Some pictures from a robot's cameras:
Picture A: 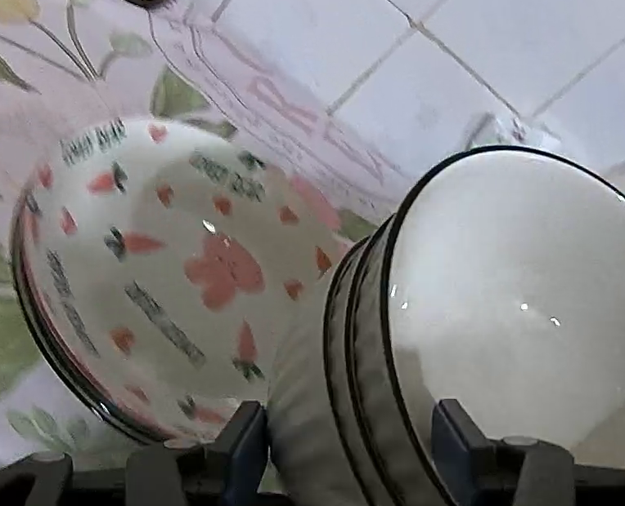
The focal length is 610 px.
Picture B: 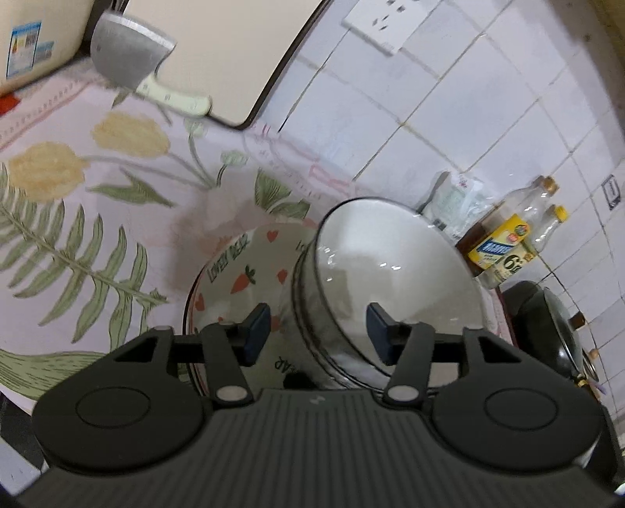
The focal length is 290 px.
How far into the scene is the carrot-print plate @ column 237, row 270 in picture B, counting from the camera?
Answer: I'd say 19.9 centimeters.
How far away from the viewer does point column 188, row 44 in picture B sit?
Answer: Roughly 29.4 centimeters.
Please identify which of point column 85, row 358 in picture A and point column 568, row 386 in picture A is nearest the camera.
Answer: Going with point column 568, row 386 in picture A.
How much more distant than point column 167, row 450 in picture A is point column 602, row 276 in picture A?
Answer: About 8.1 centimeters further away.
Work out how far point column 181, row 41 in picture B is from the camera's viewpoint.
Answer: I'd estimate 29.0 centimeters.
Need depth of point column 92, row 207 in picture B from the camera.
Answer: 19.0 centimeters from the camera.
